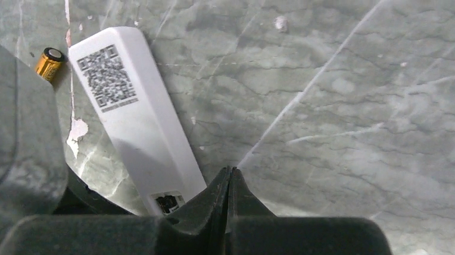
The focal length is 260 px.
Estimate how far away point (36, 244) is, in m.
0.031
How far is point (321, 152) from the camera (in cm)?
13.5
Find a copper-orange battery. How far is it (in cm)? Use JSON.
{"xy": [52, 57], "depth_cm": 14.7}
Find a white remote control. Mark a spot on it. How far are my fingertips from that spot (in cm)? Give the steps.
Where the fingertips would meet: at (230, 173), depth ≈ 14.9 cm
White remote control: at (112, 60), depth ≈ 12.3 cm
Forward = object depth - fingertip depth = 12.3 - 14.9 = -2.6 cm
Right of the fingertips ≈ -5.6 cm
Down from the fingertips ≈ -5.7 cm
Total distance = √(forward² + right² + down²) = √((-2.6)² + (-5.6)² + (-5.7)²) = 8.4 cm
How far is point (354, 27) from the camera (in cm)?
10.9
